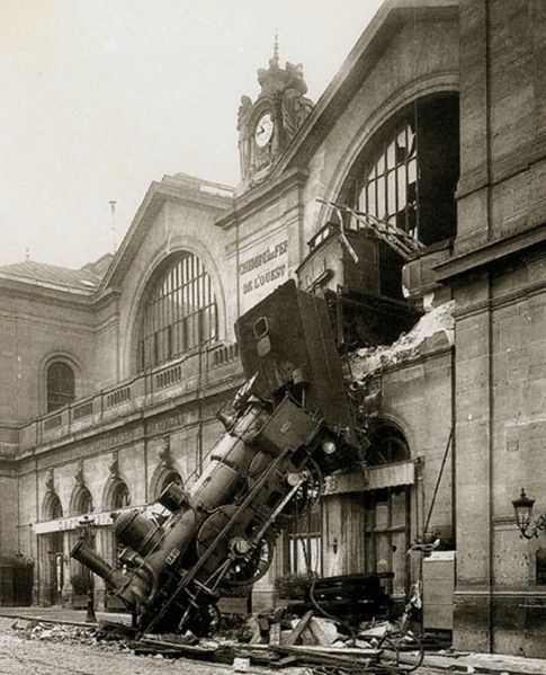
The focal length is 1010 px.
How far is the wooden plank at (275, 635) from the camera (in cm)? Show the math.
Endpoints: (276, 623), (275, 645)
Actual size ≈ 37.9 cm
Size in pixels = sqrt((276 - 275)^2 + (645 - 623)^2) = 22 px
Depth = focal length * actual size / size in pixels = 1010 * 37.9 / 22 = 1740.0 cm
